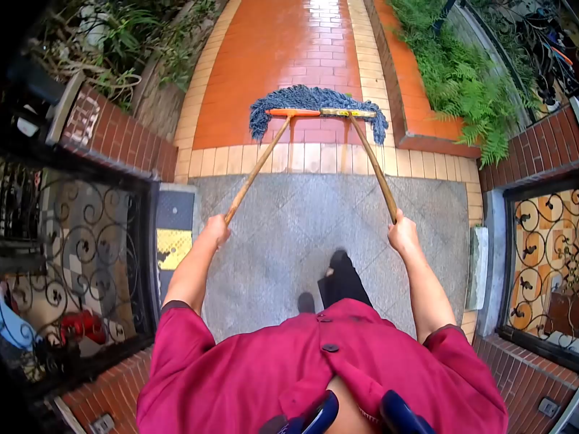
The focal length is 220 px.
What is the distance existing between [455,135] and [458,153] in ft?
0.652

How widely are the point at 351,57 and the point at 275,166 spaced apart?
114.0cm

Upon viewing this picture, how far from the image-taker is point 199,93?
148.9cm

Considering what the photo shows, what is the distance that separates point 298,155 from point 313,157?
0.347 feet

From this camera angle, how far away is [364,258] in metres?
1.248

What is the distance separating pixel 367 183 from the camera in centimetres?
131.1

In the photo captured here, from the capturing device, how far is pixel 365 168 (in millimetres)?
1316

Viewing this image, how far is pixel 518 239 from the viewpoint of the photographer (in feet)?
3.296

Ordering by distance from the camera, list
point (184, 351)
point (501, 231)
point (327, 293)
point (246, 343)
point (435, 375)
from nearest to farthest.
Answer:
point (435, 375) < point (184, 351) < point (246, 343) < point (327, 293) < point (501, 231)

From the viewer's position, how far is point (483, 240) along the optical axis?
1086mm

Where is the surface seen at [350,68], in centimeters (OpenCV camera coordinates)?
(43.8, -115.9, 140.0)

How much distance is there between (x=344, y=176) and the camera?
4.346 ft

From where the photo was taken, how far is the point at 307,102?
136.4 cm

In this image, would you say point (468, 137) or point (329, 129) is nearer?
point (468, 137)

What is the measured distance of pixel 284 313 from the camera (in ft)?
4.242

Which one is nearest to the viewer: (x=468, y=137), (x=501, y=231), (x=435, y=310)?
(x=435, y=310)

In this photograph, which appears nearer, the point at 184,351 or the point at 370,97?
the point at 184,351

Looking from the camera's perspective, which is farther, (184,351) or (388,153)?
(388,153)

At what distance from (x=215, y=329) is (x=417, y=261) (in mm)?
1392

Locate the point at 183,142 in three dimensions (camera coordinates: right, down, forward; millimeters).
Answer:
(-804, -549, 1464)

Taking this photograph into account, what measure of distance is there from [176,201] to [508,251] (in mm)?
2306

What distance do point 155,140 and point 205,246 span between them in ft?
3.761

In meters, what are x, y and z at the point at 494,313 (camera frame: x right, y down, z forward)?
(1.444, 0.699, 0.966)
